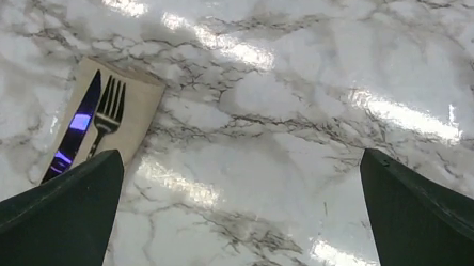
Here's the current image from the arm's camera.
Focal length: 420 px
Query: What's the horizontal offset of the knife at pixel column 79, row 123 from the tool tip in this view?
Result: Approximately 17.4 cm to the left.
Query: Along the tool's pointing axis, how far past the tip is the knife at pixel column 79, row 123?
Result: Something like 18.0 cm.
